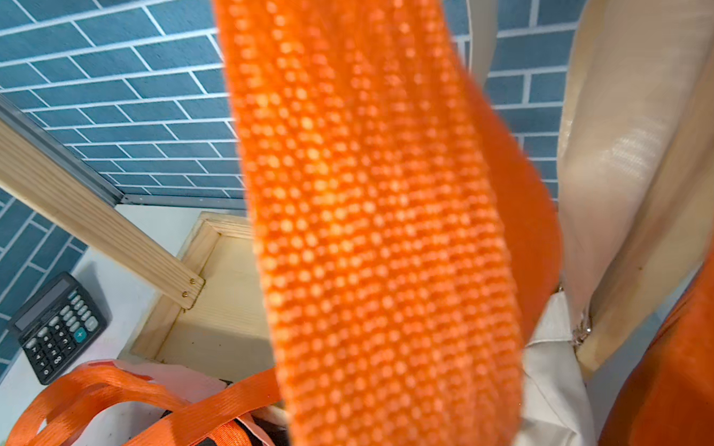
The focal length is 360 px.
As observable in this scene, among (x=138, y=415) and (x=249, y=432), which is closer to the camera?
(x=249, y=432)

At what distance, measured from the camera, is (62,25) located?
1.444 ft

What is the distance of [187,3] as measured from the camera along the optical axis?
1.227 feet

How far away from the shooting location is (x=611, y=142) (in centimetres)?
12.5

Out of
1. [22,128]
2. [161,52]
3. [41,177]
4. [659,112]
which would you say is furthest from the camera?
[22,128]

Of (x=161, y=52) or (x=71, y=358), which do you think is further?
(x=71, y=358)

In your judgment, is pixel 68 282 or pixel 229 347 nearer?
pixel 229 347

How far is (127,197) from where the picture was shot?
0.791 metres

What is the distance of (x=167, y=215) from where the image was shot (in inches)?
28.41

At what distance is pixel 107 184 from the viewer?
773mm

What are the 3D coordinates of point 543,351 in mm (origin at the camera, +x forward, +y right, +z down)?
(226, 116, 74)

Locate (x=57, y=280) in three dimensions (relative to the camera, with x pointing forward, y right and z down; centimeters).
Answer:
(63.9, -52.6, 9.2)

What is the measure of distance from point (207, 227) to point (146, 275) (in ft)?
0.430

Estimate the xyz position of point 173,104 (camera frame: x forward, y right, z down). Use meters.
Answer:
(0.516, -0.264, -0.160)

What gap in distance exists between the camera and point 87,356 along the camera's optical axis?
0.589 m

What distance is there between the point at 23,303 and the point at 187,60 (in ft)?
1.899

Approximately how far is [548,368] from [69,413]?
0.501 meters

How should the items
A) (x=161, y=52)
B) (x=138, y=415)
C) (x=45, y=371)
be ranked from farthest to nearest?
1. (x=45, y=371)
2. (x=138, y=415)
3. (x=161, y=52)

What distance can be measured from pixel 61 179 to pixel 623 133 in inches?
19.37

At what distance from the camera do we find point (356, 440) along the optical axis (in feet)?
0.178

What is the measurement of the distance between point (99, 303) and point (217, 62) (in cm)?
47.0

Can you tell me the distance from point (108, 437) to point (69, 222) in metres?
0.296

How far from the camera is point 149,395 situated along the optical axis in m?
0.453
